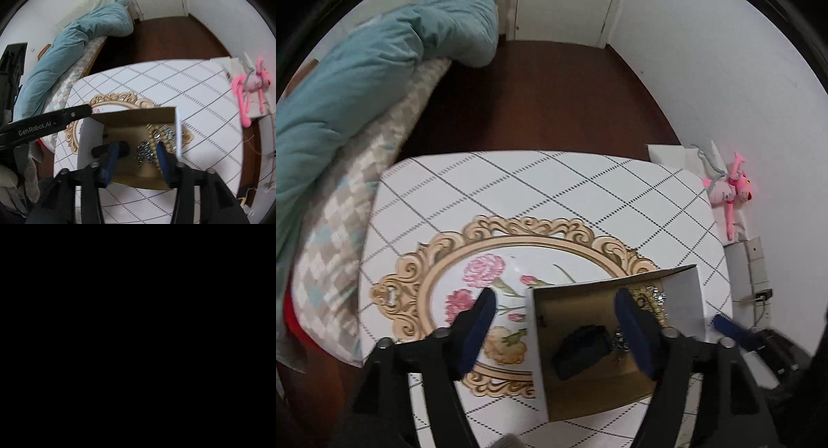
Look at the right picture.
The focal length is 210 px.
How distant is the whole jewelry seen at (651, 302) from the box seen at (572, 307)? about 10.1 cm
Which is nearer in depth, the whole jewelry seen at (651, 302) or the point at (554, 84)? the whole jewelry seen at (651, 302)
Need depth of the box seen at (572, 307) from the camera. about 22.4 cm
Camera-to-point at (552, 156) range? about 29.0 cm
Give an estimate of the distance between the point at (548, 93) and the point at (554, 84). about 12.0 cm
